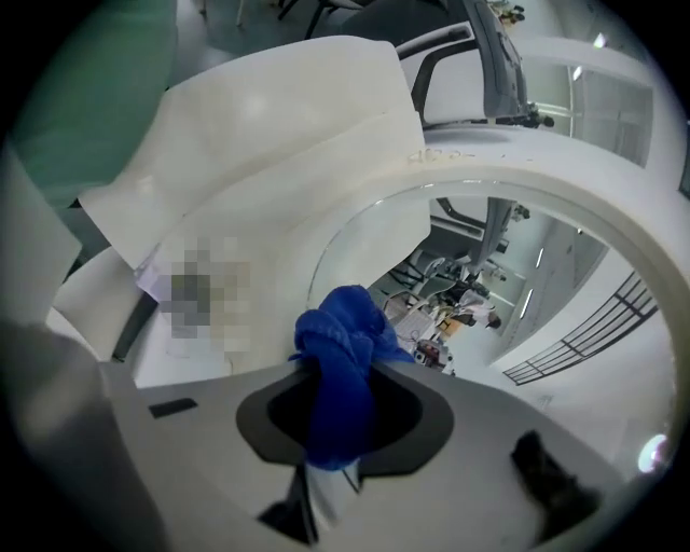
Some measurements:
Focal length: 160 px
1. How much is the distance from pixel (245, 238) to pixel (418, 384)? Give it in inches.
13.3 in
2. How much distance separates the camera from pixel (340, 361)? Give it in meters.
0.084 m
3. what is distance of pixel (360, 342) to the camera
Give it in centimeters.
9.5 cm
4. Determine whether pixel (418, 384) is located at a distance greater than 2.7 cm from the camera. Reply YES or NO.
YES
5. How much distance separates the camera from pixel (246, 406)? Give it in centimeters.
4.7 cm
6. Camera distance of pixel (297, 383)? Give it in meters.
0.068 m
